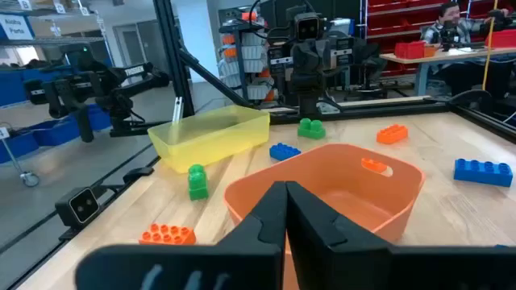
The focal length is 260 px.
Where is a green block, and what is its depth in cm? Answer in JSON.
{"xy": [310, 130], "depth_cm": 62.1}
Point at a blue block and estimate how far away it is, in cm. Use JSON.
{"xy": [489, 173], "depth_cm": 36.3}
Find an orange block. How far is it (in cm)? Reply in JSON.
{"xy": [162, 234], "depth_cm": 33.2}
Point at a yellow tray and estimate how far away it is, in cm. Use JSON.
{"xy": [208, 136], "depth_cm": 53.5}
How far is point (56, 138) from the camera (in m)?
2.668
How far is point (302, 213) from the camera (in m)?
0.075
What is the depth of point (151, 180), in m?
0.525
